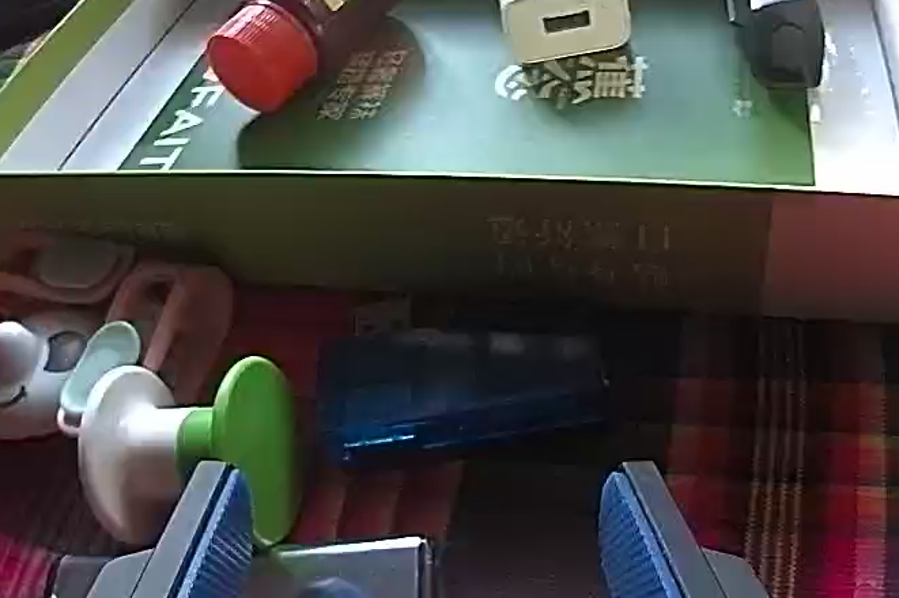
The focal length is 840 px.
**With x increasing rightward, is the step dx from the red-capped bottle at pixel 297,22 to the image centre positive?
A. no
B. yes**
B

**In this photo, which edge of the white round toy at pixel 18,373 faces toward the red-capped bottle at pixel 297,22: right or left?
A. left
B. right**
B

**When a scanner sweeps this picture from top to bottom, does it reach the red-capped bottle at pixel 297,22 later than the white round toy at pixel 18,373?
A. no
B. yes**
A

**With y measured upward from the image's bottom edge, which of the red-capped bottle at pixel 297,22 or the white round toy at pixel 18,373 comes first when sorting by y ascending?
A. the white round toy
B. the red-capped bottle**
A

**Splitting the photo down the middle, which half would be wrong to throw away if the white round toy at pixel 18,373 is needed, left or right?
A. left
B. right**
A

